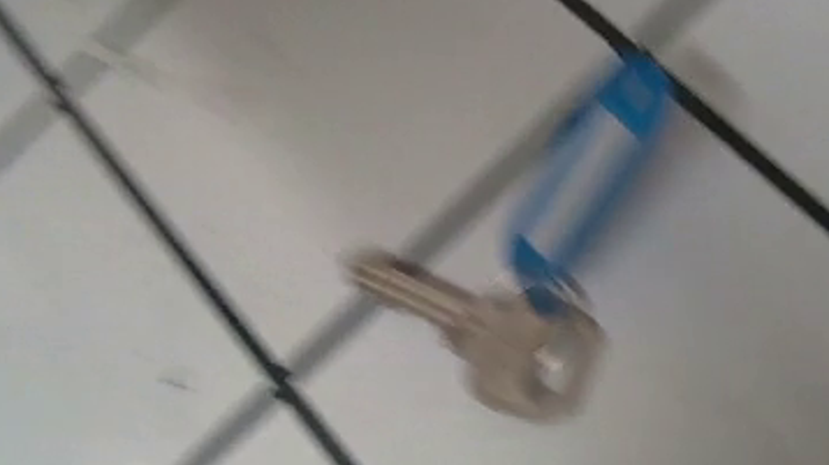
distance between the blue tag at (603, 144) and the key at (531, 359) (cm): 4.3
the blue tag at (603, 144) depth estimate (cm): 17.0
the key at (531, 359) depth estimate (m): 0.178
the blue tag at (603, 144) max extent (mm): 48
